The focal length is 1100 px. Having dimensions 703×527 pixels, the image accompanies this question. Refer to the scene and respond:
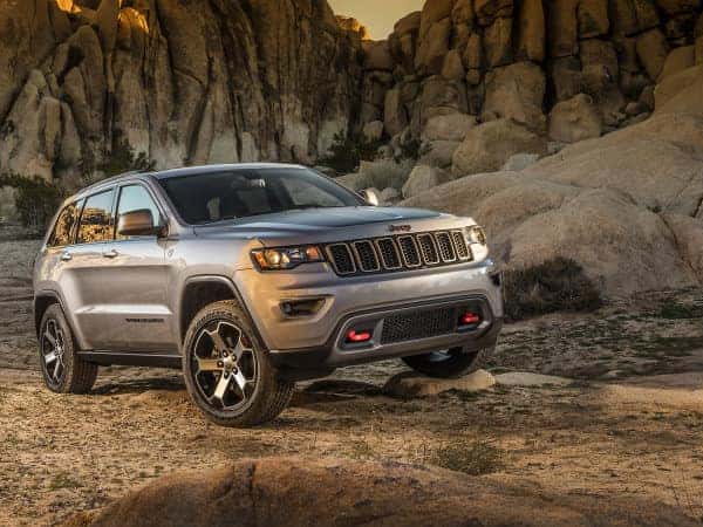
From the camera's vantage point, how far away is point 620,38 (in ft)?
185

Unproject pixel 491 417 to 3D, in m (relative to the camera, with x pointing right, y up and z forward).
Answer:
(0.93, -1.03, 7.34)

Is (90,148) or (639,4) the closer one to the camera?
(90,148)

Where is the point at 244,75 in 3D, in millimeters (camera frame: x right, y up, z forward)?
(-5444, 9550, 55986)

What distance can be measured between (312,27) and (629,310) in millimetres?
50131

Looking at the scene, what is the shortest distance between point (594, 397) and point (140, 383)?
4.09 m

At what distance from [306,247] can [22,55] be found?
43161 mm

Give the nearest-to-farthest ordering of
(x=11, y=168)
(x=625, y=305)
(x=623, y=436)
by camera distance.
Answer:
(x=623, y=436)
(x=625, y=305)
(x=11, y=168)

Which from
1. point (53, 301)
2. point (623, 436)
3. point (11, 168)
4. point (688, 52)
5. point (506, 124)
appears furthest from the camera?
point (688, 52)

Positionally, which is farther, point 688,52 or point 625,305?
point 688,52

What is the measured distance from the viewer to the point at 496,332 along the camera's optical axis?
7.55 m

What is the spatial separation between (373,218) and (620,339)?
501 cm

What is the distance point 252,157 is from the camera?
177 ft

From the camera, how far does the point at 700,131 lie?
1839 centimetres

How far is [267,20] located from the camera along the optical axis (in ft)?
191

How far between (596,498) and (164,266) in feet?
15.1

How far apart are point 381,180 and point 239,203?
24853 mm

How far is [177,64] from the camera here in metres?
53.4

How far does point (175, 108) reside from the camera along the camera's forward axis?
52621 millimetres

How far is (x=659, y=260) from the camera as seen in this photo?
45.3ft

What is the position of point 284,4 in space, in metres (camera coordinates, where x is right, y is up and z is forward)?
(-3.59, 13.83, 58.73)

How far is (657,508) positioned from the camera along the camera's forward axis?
335cm

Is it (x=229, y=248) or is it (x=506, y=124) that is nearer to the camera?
(x=229, y=248)
